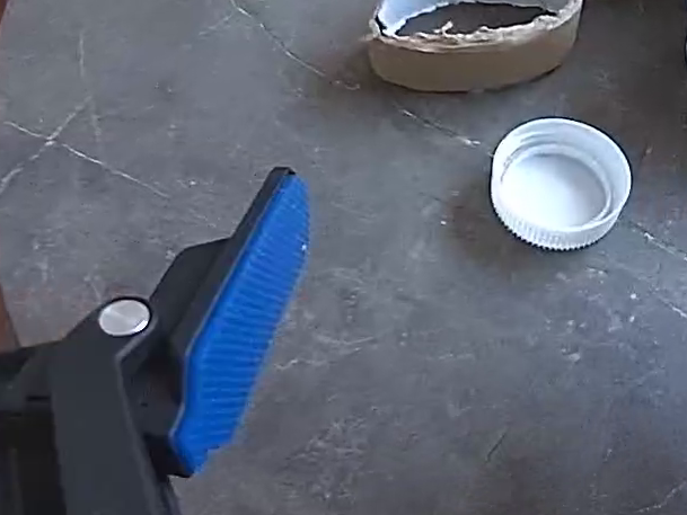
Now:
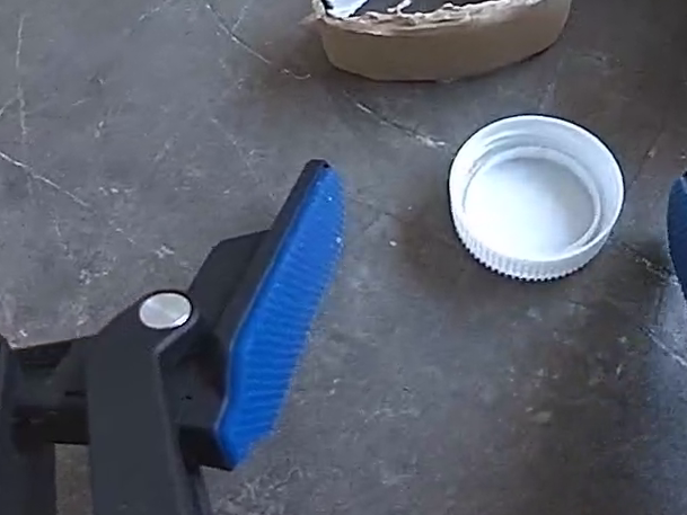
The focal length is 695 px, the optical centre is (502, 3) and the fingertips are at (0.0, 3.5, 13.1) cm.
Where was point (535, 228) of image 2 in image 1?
[559, 209]
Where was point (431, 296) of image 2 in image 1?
[478, 264]
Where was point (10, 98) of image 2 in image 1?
[80, 103]
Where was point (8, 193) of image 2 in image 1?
[87, 187]
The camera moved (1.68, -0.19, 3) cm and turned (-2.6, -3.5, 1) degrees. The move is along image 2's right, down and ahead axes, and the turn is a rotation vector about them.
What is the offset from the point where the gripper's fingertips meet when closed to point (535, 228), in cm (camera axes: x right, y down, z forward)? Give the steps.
Match in image 1: (559, 209)
Lens distortion: small
Without the rotation = (559, 209) rotated by (2.6, 3.5, -1) degrees = (604, 175)
Disparity in x = 604 - 535 = 69 px
Pixels from centre = 604 - 502 = 102 px
Depth = (focal length * move right - pixels from centre * move ahead) / disparity = (695 * 1.68 - 102 * 3) / 69 = (1167.6 - 306) / 69 = 861.6 / 69 = 12.5 cm
Right of the camera: about 0.6 cm
Down from the camera: about 4.2 cm
Offset = (right, down, depth) - fingertips = (0.6, 4.2, 12.5) - (0.0, 3.5, 13.1) = (0.6, 0.7, -0.6) cm
Between the fingers? yes
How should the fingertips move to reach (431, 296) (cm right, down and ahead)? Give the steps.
Match in image 1: (478, 264)
Lens distortion: large, but it mostly cancels out here
Without the rotation = (478, 264) rotated by (2.6, 3.5, -1) degrees = (525, 229)
Disparity in x = 525 - 431 = 94 px
Pixels from centre = 525 - 502 = 23 px
Depth = (focal length * move right - pixels from centre * move ahead) / disparity = (695 * 1.68 - 23 * 3) / 94 = (1167.6 - 69) / 94 = 1098.6 / 94 = 11.7 cm
Right of the camera: about -1.3 cm
Down from the camera: about 5.3 cm
Offset = (right, down, depth) - fingertips = (-1.3, 5.3, 11.7) - (0.0, 3.5, 13.1) = (-1.3, 1.8, -1.4) cm
Between the fingers? maybe
